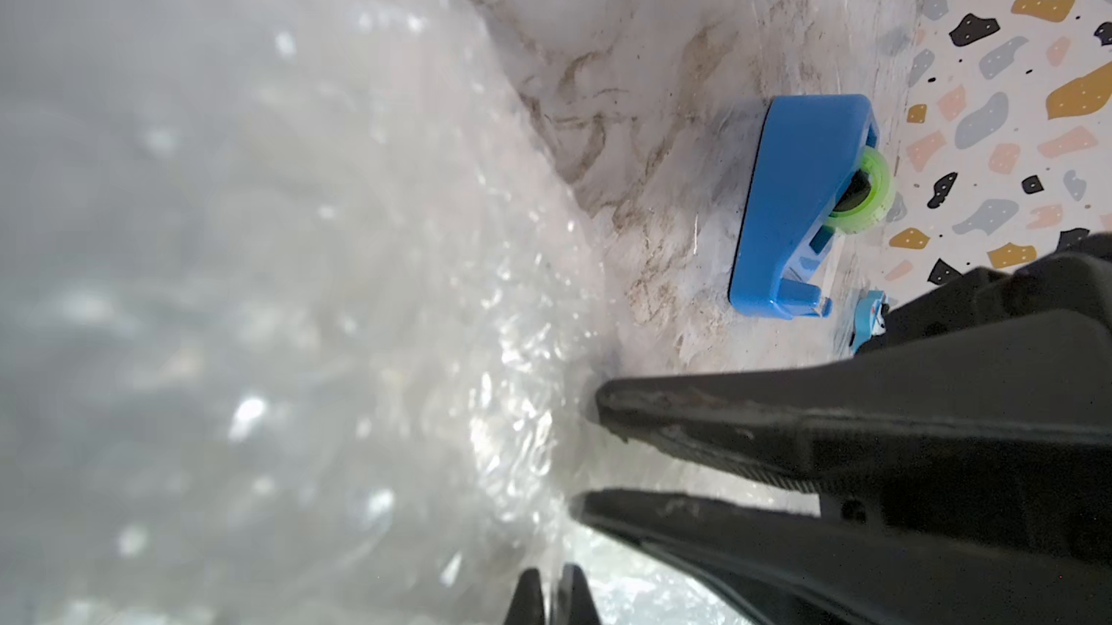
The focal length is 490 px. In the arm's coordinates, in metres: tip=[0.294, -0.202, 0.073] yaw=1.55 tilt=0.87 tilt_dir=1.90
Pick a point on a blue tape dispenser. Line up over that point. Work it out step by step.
Blue tape dispenser: at (804, 197)
Going straight down, the gripper lands at: (377, 473)
Offset right in the image ≈ 0.236 m
Offset up in the image ≈ 0.071 m
Image right, in the arm's axes = (cos(yaw), sin(yaw)) = (cos(1.55), sin(1.55)) = (0.021, 1.000)
Image up, in the arm's axes = (-sin(yaw), cos(yaw)) = (-1.000, 0.021)
Move = offset right * image right + offset up * image up = 0.236 * (0.021, 1.000) + 0.071 * (-1.000, 0.021) = (-0.066, 0.237) m
New position = tip + move = (0.294, -0.202) + (-0.066, 0.237) = (0.228, 0.035) m
Length of the move = sqrt((-0.066)^2 + 0.237^2) = 0.246 m
Lined up to begin with (within 0.02 m)? 0.246 >= 0.02, so no
